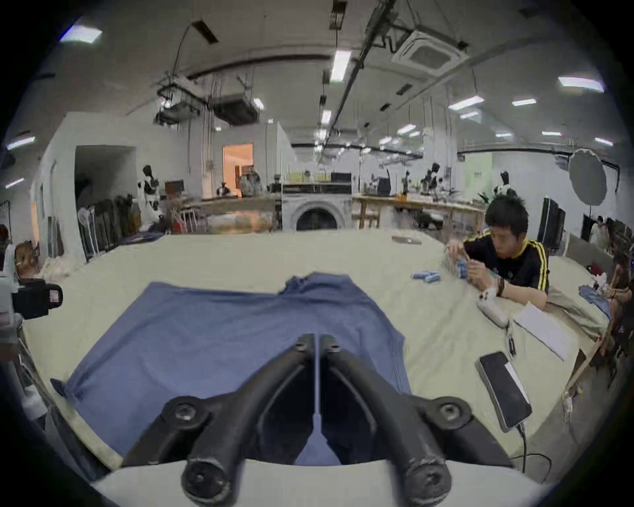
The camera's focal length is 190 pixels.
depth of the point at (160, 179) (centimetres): 382.7
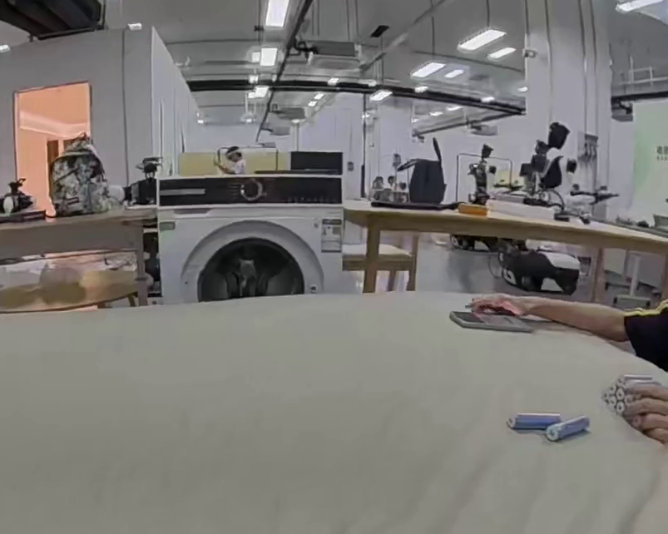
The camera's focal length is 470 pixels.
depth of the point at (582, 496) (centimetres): 36.6
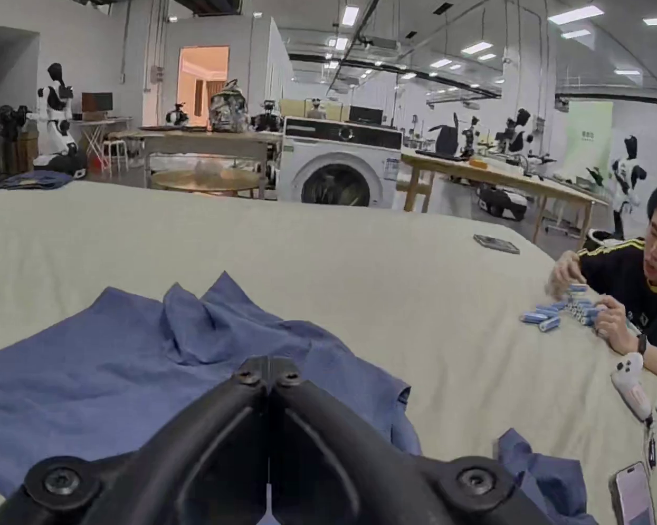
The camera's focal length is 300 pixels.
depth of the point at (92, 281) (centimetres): 38.7
